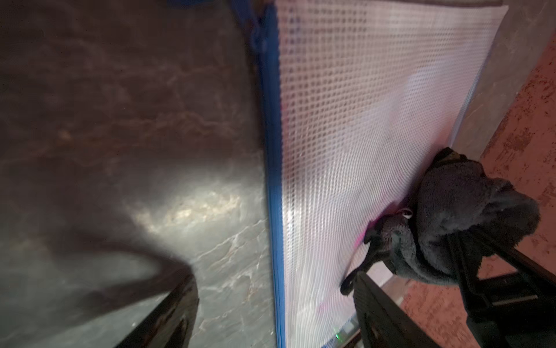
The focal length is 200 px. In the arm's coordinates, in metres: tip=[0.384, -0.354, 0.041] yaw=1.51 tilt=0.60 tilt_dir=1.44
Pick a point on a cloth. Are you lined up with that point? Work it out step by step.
Cloth: pixel (464, 201)
Going straight down, the gripper lands at: (252, 247)
Error right in the picture: about 0.186 m
Error up in the picture: about -0.018 m (measured parallel to the ground, though from here the point appears above the landing spot)
Picture right, in the arm's axes = (cos(yaw), sin(yaw)) = (cos(1.51), sin(1.51)) = (0.061, 0.998)
Picture up, in the arm's axes = (-sin(yaw), cos(yaw)) = (-0.998, 0.061)
Move = error right * picture right + error up * picture up = 0.186 * (0.061, 0.998) + (-0.018) * (-0.998, 0.061) = (0.029, 0.185) m
Target = tip + move = (0.384, -0.354) + (0.029, 0.185) = (0.413, -0.169) m
Distance to move = sqrt(0.029^2 + 0.185^2) = 0.187 m
Lined up (within 0.02 m)? 0.187 >= 0.02, so no
